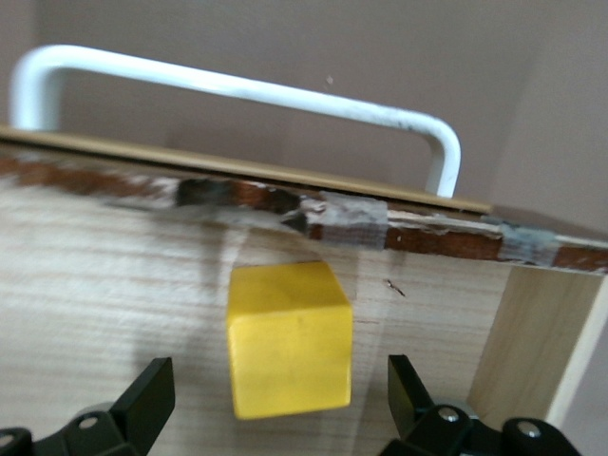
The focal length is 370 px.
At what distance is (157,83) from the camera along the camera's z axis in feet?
0.813

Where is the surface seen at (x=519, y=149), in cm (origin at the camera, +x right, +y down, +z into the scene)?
(17.4, -6.5, 29.8)

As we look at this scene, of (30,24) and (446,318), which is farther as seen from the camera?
(30,24)

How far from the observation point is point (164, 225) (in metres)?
0.167

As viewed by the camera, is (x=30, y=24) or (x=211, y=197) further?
(x=30, y=24)

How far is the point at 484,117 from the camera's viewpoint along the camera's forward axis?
0.941 feet

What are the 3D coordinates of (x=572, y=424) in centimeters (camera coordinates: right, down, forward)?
(29.9, 21.9, 41.1)

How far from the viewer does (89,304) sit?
0.174 meters

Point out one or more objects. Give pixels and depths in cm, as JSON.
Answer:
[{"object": "yellow block", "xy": [290, 337], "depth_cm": 13.2}, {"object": "white handle", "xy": [237, 90], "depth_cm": 13.0}]

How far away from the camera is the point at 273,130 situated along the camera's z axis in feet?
0.884

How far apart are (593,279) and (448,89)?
0.177 meters

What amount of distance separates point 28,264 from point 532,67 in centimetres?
34.9

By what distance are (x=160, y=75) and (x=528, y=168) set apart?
0.973ft

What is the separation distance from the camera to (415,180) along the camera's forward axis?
291 mm

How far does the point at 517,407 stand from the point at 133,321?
0.650ft

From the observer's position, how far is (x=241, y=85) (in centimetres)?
12.9

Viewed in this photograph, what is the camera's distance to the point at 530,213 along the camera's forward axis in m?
0.316

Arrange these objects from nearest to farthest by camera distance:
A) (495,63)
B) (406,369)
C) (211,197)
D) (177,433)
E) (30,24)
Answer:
1. (211,197)
2. (406,369)
3. (177,433)
4. (30,24)
5. (495,63)
